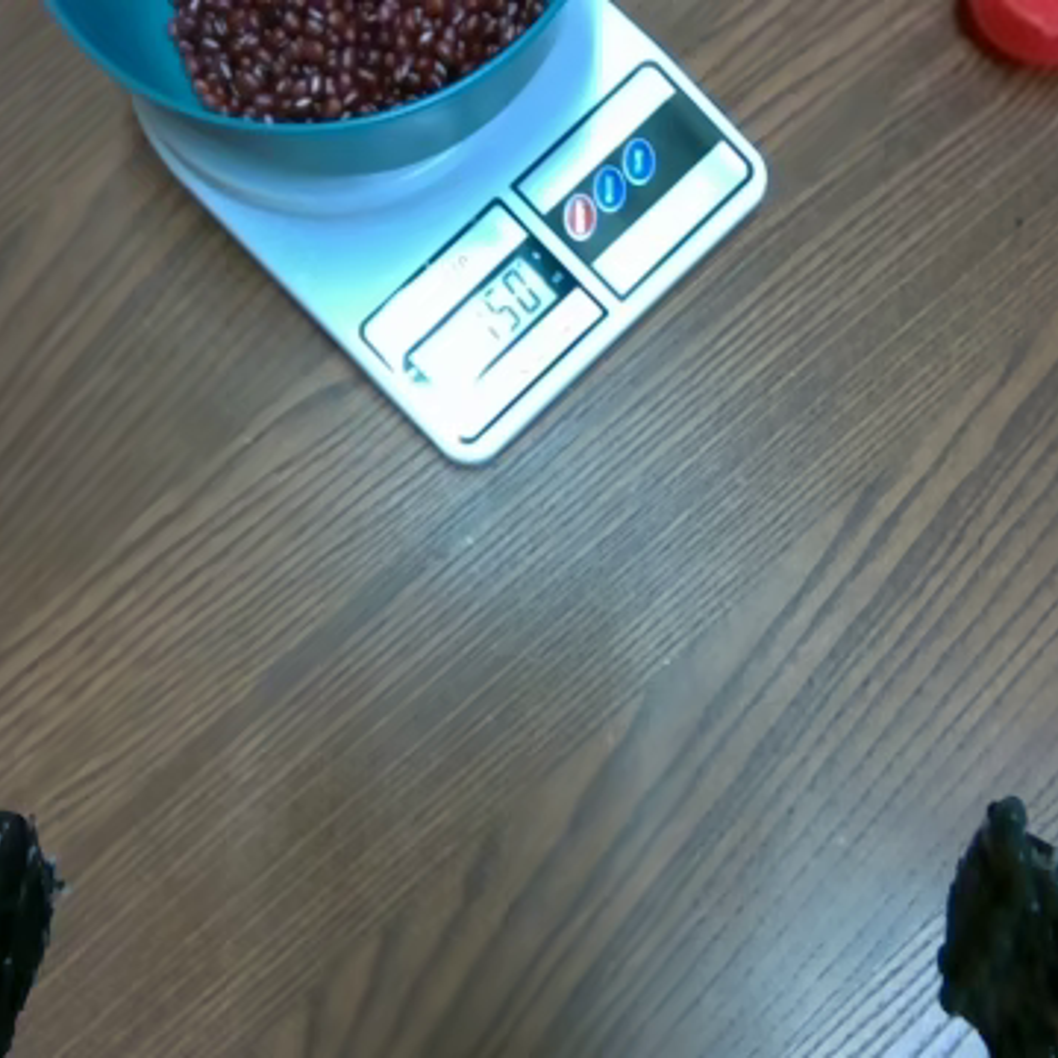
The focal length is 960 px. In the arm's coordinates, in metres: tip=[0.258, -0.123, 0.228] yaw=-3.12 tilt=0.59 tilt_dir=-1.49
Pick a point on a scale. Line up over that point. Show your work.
Scale: pixel (512, 248)
Going straight down, the gripper lands at: (531, 722)
Offset right in the image ≈ -0.008 m
Offset up in the image ≈ 0.161 m
Image right, in the arm's axes = (cos(yaw), sin(yaw)) = (cos(-3.12), sin(-3.12)) = (-1.000, -0.022)
Image up, in the arm's axes = (-sin(yaw), cos(yaw)) = (0.022, -1.000)
Move = offset right × image right + offset up × image up = -0.008 × (-1.000, -0.022) + 0.161 × (0.022, -1.000) = (0.012, -0.161) m
Goal = tip + move = (0.258, -0.123) + (0.012, -0.161) = (0.270, -0.284) m
Length of the move = √(0.012² + (-0.161)²) = 0.161 m
Lined up already (within 0.02 m)? 0.161 ≥ 0.02, so no
